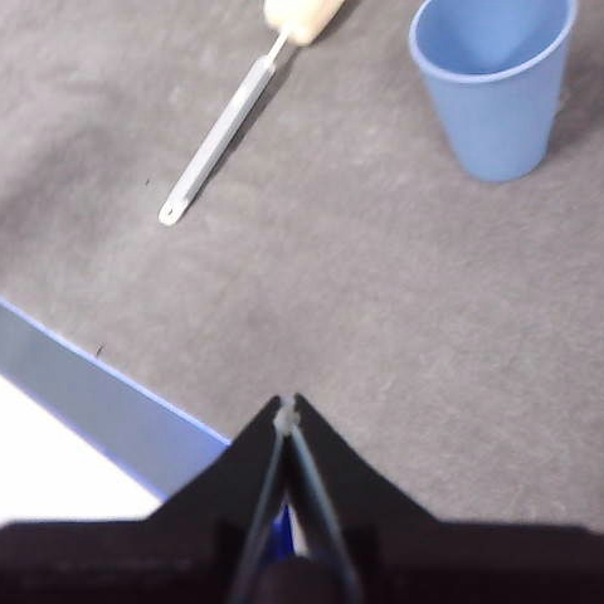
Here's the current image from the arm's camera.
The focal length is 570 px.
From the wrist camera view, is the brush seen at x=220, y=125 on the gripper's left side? Yes.
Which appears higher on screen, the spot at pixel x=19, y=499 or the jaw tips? The jaw tips.
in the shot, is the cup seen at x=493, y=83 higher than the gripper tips Yes.
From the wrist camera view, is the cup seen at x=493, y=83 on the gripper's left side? No.
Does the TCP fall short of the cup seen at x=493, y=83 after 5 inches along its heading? Yes.
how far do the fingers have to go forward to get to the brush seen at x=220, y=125 380 millimetres.
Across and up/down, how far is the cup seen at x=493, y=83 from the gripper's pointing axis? 103 millimetres to the right, 70 millimetres up.
